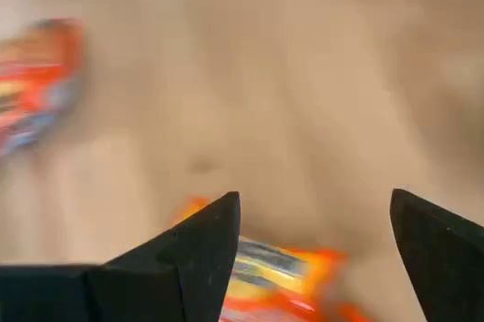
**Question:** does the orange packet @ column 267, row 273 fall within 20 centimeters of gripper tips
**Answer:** yes

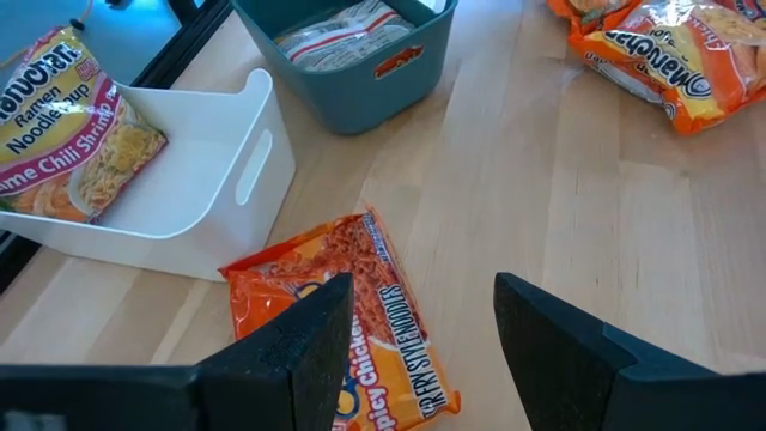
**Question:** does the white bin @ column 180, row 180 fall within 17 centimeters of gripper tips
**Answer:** no

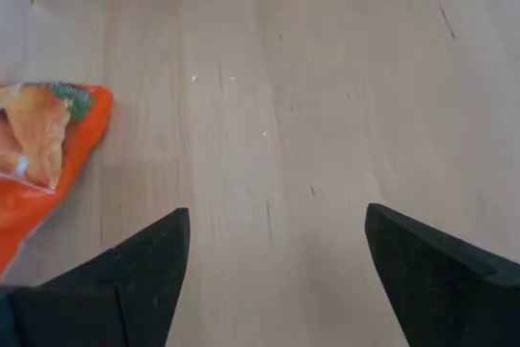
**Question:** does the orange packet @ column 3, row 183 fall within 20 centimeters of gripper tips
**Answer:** yes

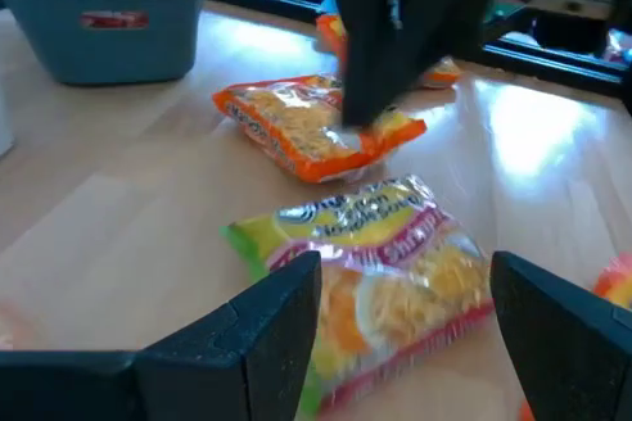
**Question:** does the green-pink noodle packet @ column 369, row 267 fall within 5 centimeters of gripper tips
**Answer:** no

